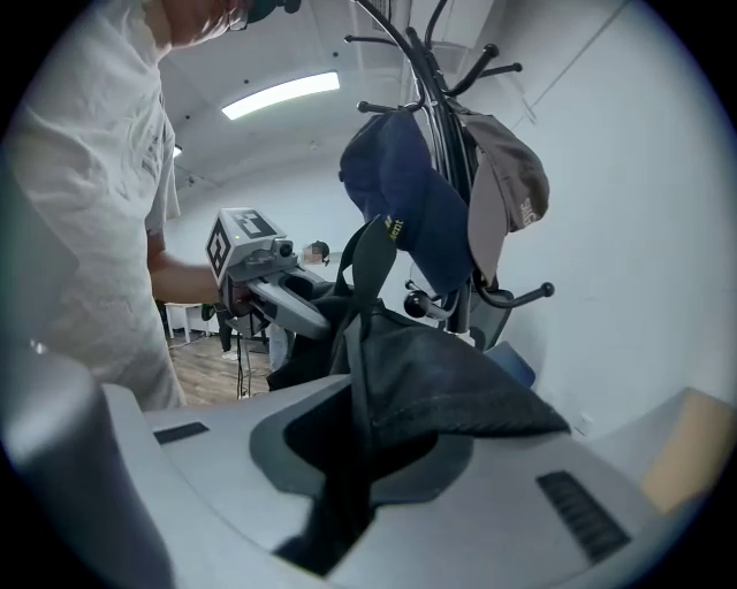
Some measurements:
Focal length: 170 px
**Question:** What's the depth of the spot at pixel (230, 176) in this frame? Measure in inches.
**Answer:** It's 95.3 in away.

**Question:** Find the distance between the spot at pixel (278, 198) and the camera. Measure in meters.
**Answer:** About 2.490 m from the camera.

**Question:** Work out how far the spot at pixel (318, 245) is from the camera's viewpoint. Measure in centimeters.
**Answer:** 260.9 cm, roughly.

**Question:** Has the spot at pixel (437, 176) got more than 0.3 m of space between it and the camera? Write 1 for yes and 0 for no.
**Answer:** 0

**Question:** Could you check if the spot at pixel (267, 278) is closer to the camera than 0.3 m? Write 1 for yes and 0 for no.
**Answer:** 1

